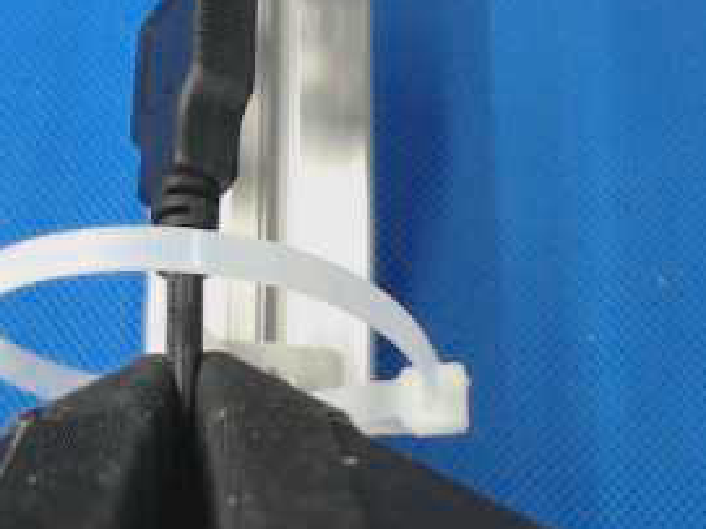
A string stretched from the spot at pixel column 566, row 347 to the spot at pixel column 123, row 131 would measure 0.07 meters.
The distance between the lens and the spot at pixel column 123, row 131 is 0.25 meters.
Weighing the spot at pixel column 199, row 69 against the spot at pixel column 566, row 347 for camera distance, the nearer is the spot at pixel column 199, row 69.
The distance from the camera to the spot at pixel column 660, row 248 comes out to 0.25 meters.
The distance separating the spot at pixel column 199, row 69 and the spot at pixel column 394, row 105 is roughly 0.09 meters.
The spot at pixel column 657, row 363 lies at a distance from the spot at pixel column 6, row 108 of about 0.10 meters.
